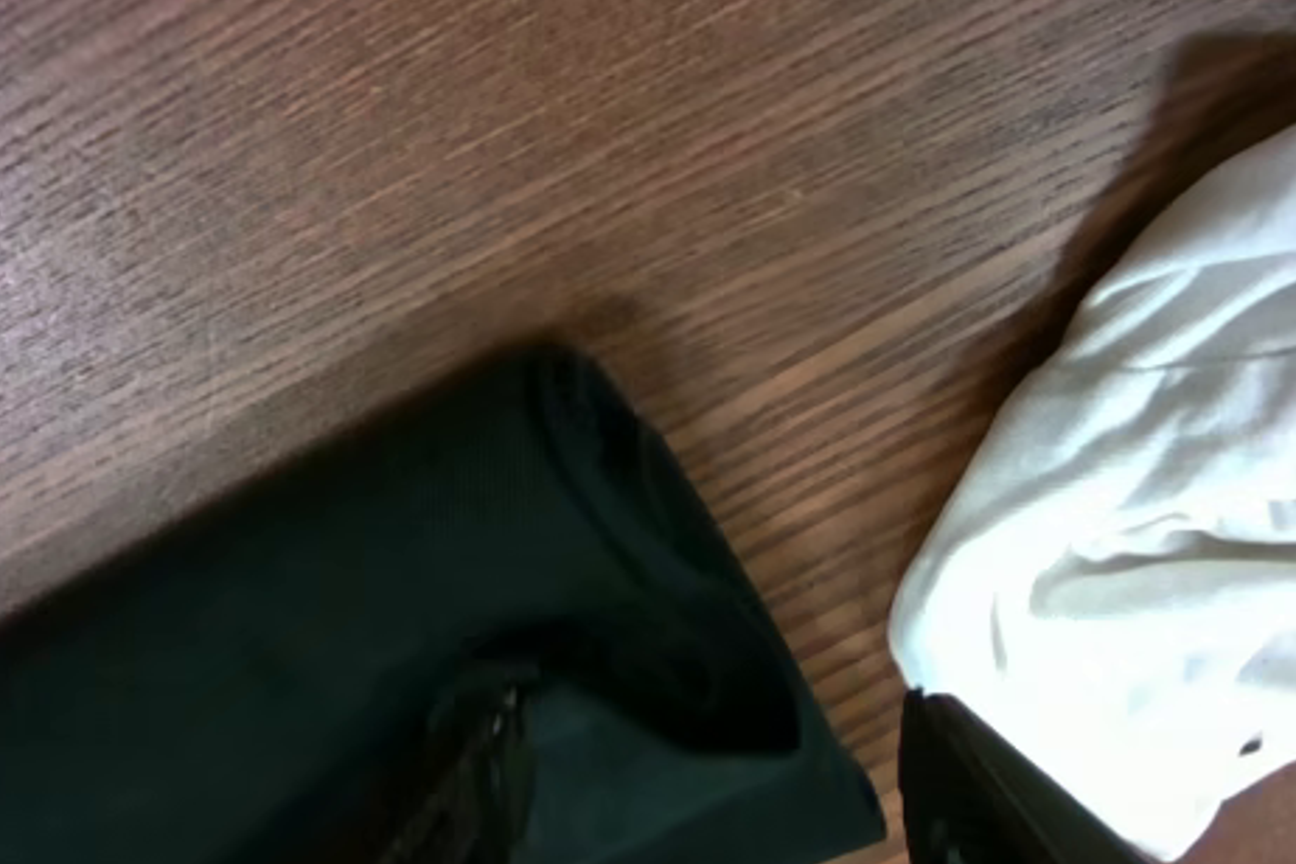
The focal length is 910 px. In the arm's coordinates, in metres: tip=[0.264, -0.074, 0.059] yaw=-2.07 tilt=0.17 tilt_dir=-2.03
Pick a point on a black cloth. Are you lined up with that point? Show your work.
Black cloth: pixel (422, 685)
Going straight down, the gripper lands at: (654, 455)
Gap right in the picture ≈ -0.043 m
Gap up in the picture ≈ -0.046 m
Picture right, in the arm's axes = (cos(yaw), sin(yaw)) = (cos(-2.07), sin(-2.07)) = (-0.479, -0.878)
Picture up, in the arm's axes = (-sin(yaw), cos(yaw)) = (0.878, -0.479)
Move = gap right × picture right + gap up × picture up = -0.043 × (-0.479, -0.878) + (-0.046) × (0.878, -0.479) = (-0.020, 0.060) m
Goal = tip + move = (0.264, -0.074) + (-0.020, 0.060) = (0.244, -0.014) m
Length of the move = √((-0.020)² + 0.060²) = 0.063 m
Lined up (within 0.02 m)? 0.063 ≥ 0.02, so no
